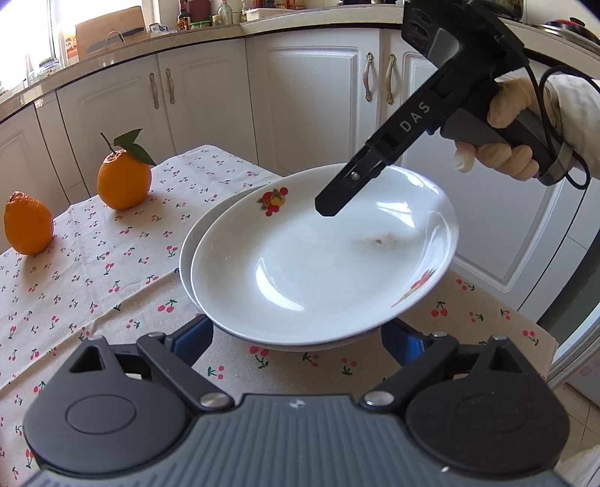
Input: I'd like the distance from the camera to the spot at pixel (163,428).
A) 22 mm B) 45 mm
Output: B)
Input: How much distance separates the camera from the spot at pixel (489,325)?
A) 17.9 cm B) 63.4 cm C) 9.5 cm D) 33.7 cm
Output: A)
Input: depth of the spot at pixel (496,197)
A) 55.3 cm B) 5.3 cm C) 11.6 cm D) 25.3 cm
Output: A)
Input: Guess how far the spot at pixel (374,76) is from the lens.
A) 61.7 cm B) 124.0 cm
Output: A)
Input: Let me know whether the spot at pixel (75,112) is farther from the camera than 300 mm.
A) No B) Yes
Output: B)
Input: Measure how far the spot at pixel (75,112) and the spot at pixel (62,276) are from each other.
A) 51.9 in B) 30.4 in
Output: B)
